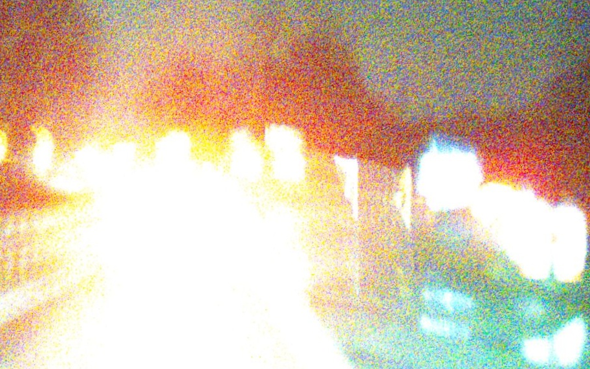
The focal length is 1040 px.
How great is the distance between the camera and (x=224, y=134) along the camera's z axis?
235ft

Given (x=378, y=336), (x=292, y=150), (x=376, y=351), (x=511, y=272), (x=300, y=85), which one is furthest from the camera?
(x=300, y=85)

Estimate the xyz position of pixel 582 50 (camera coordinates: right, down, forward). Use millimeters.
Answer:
(4975, -2206, 18424)

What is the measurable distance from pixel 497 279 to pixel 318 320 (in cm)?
954

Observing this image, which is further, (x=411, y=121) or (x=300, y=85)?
(x=300, y=85)

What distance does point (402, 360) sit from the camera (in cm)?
980

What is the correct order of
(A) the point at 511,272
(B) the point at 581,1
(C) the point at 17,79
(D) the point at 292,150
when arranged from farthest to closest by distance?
(D) the point at 292,150, (C) the point at 17,79, (A) the point at 511,272, (B) the point at 581,1

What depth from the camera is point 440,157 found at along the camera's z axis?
32999 mm

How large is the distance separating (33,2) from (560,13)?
23.2 m

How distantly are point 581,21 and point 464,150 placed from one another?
1462 centimetres

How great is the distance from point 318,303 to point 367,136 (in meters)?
19.2

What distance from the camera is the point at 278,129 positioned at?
6250 centimetres

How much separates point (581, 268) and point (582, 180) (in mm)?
1460

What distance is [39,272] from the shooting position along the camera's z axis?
20088mm

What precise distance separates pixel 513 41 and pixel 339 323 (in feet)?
27.2

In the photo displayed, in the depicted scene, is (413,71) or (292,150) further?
(292,150)

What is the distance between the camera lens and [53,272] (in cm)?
2009

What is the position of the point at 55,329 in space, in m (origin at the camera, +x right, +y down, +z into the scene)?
(-2.80, 1.61, 12.10)

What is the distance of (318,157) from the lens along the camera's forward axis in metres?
62.8

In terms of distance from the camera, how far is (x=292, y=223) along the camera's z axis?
62.7 metres

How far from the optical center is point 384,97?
109 ft

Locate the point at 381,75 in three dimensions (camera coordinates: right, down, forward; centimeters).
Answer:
(270, -327, 3307)

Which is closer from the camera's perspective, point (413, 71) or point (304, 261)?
point (413, 71)
